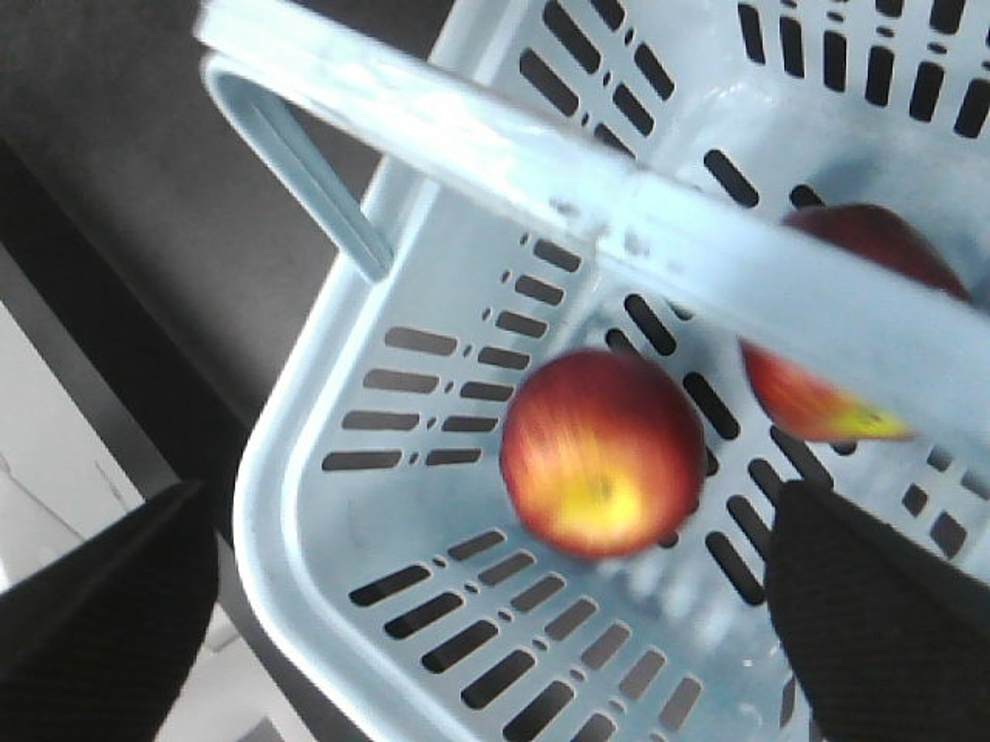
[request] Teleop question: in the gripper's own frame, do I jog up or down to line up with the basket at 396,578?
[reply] down
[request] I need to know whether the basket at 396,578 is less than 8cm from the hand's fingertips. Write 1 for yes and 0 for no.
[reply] 0
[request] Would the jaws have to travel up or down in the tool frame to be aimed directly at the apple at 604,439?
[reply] down
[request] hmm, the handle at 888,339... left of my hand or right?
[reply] right
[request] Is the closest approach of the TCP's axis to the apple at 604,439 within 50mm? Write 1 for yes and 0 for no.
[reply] 0
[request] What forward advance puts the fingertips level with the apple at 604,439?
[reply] 137mm
